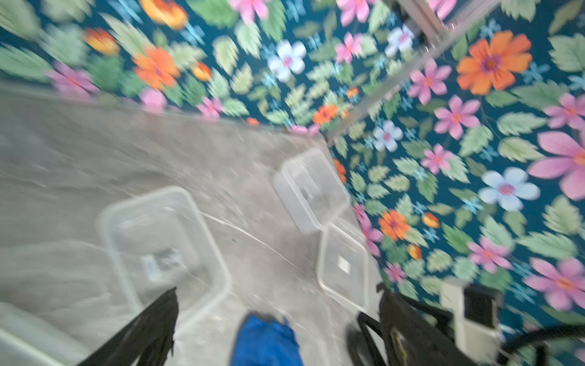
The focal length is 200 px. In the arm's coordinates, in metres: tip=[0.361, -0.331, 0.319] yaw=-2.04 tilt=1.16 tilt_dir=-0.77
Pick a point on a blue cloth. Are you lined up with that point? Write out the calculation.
Blue cloth: pixel (267, 346)
Where the gripper would land if it went straight down: (167, 323)
Offset right in the image: about 0.159 m
Offset up in the image: about -0.029 m
Image right, in the arm's axes = (cos(yaw), sin(yaw)) = (cos(-2.04), sin(-2.04)) = (-0.452, -0.892)
Image up, in the arm's axes = (-sin(yaw), cos(yaw)) = (0.892, -0.452)
Move = offset right * image right + offset up * image up = 0.159 * (-0.452, -0.892) + (-0.029) * (0.892, -0.452) = (-0.098, -0.129) m
Goal = tip + move = (0.361, -0.331) + (-0.098, -0.129) = (0.263, -0.460) m
Length of the move = sqrt((-0.098)^2 + (-0.129)^2) = 0.162 m
Lined up (within 0.02 m)? 0.162 >= 0.02, so no
